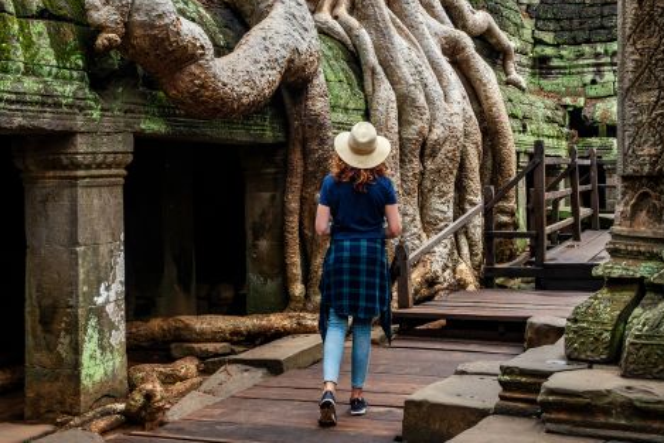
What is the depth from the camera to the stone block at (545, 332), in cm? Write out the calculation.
Opposite edges: (524, 332), (564, 332)
Actual span across the line of sight ≈ 22.6 cm
Span in pixels = 564 - 524 = 40 px
Focal length ≈ 970 px
Distance from the camera = focal length * actual span / span in pixels = 970 * 22.6 / 40 = 548.0 cm
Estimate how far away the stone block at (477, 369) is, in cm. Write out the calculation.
Opposite edges: (455, 369), (500, 370)
Actual span across the line of sight ≈ 22.1 cm
Span in pixels = sqrt((500 - 455)^2 + (370 - 369)^2) = 45 px
Distance from the camera = focal length * actual span / span in pixels = 970 * 22.1 / 45 = 476.4 cm
